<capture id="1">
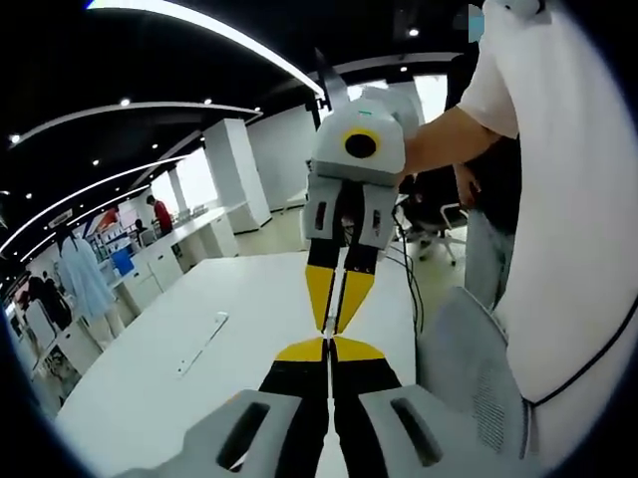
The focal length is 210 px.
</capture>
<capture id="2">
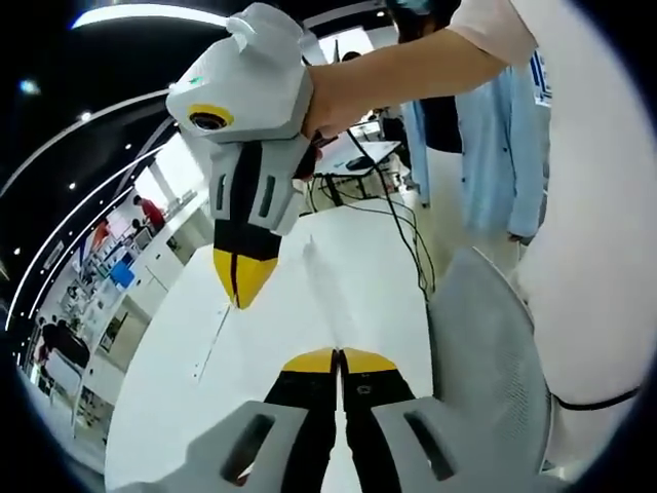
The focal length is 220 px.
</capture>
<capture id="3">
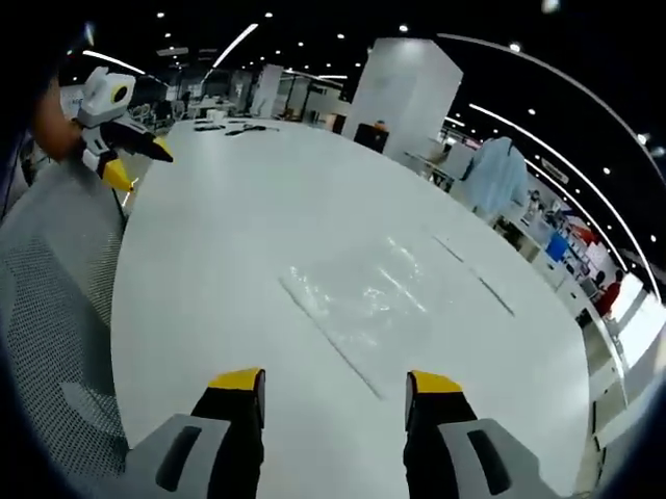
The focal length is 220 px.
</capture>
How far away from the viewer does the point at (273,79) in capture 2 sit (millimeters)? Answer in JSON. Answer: {"estimate_mm": 82}
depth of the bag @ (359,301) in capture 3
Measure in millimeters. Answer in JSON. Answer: {"estimate_mm": 248}
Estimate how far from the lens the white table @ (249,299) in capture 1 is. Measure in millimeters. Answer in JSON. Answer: {"estimate_mm": 709}
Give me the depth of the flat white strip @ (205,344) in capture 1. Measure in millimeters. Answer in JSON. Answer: {"estimate_mm": 513}
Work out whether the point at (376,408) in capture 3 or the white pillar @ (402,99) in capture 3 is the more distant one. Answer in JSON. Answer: {"estimate": "white pillar @ (402,99) in capture 3"}
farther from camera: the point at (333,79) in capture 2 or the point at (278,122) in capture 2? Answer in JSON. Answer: {"estimate": "point at (333,79) in capture 2"}
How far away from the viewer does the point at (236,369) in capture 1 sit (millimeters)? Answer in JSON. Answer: {"estimate_mm": 417}
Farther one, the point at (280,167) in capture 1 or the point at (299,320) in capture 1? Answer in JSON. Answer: {"estimate": "point at (280,167) in capture 1"}
